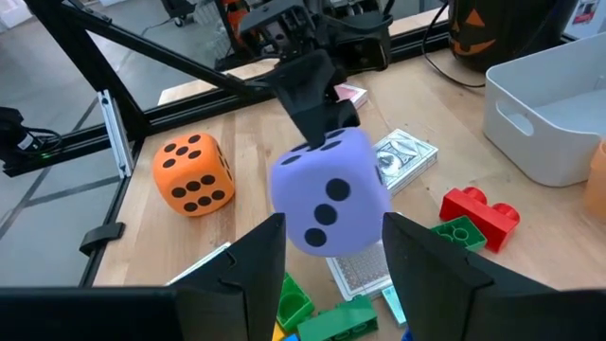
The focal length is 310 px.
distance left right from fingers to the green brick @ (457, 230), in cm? 13.4 right
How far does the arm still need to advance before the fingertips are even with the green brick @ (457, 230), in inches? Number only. 6.1
